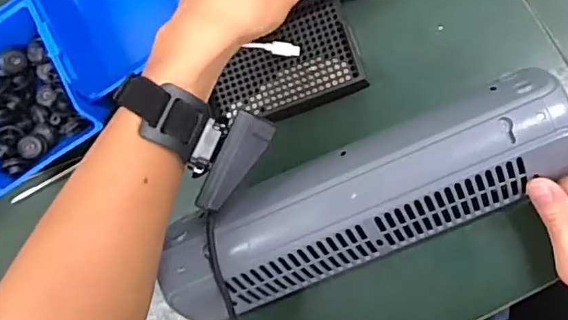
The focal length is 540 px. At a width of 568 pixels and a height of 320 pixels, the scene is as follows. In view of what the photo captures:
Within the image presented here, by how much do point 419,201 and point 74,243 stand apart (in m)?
0.209

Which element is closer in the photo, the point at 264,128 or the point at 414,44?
the point at 264,128

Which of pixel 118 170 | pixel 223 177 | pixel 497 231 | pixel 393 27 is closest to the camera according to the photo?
pixel 118 170

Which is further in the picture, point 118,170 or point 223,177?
point 223,177

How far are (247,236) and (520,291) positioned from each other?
211 millimetres

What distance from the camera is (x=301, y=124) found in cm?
46.3

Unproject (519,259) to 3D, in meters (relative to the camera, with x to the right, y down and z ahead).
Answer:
(0.181, 0.077, 0.400)

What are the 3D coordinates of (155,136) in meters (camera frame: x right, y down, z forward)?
(-0.074, -0.014, 0.329)

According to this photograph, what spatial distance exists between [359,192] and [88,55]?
0.984 ft

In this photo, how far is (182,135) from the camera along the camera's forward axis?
333 millimetres

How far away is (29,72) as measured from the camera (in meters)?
0.532

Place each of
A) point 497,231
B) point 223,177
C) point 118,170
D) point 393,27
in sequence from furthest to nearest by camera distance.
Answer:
1. point 393,27
2. point 497,231
3. point 223,177
4. point 118,170

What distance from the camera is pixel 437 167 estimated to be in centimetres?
35.2

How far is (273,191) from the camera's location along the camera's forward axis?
1.315 ft

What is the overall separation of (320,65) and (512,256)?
0.216m

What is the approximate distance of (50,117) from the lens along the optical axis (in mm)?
523

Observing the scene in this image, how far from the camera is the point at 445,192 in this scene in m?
0.354

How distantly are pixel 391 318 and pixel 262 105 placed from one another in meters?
0.206

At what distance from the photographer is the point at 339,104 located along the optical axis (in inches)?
18.04

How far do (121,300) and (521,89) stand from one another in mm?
280

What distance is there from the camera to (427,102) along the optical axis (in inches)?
17.35

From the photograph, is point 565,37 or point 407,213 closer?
point 407,213

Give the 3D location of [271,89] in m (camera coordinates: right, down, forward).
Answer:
(-0.009, -0.060, 0.461)
